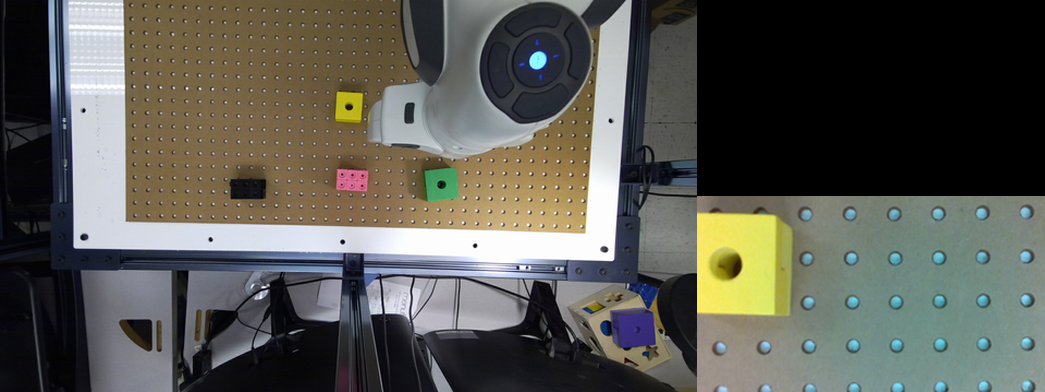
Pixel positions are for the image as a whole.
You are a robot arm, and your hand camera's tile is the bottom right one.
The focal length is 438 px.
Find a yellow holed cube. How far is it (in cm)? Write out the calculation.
Location: (743, 264)
Endpoints: (744, 215), (744, 314)
Apparent span = 314 − 215 = 99 px
Actual span ≈ 5.0 cm
Depth = focal length × actual span / apparent span = 438 × 5.0 / 99 = 22.1 cm
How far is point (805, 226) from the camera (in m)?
0.25
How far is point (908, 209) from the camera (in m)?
0.25
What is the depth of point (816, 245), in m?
0.25
